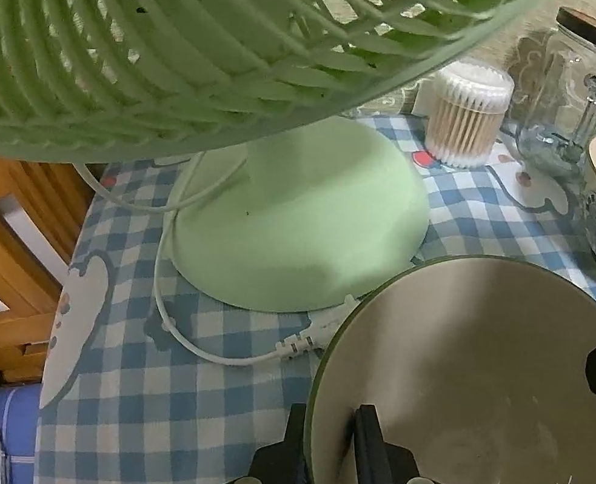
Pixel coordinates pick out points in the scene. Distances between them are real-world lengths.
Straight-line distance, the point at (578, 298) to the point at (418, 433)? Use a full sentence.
The point at (578, 298) and the point at (418, 433) sit about 8.3 centimetres from each other.
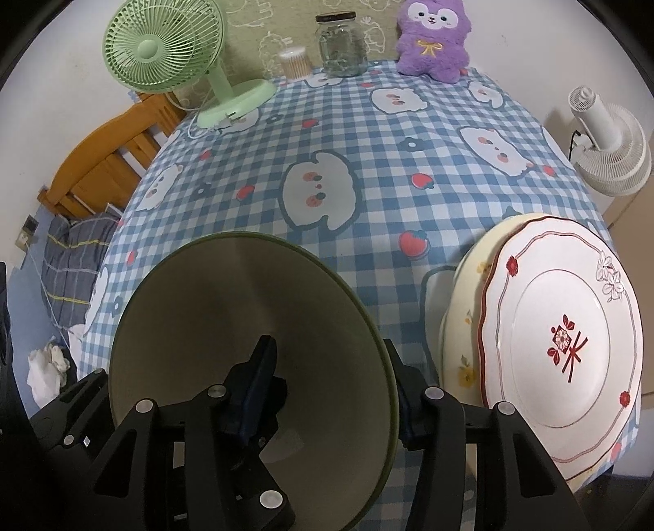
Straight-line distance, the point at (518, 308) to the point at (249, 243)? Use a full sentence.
The point at (518, 308) and the point at (249, 243) sit about 15.9 centimetres from each other.
